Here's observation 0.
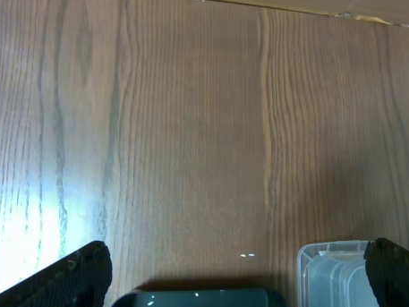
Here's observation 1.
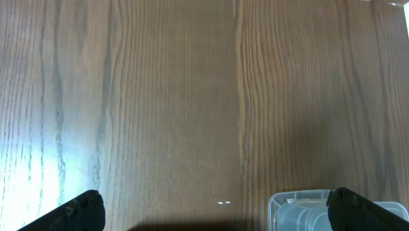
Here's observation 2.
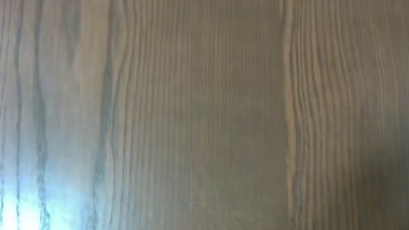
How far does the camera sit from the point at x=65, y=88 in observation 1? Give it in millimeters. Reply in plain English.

It's roughly 351 mm from the lens.

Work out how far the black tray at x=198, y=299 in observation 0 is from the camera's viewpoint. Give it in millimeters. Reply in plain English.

Depth: 338 mm.

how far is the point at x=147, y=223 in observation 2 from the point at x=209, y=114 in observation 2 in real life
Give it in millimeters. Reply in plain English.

Roughly 129 mm in a straight line.

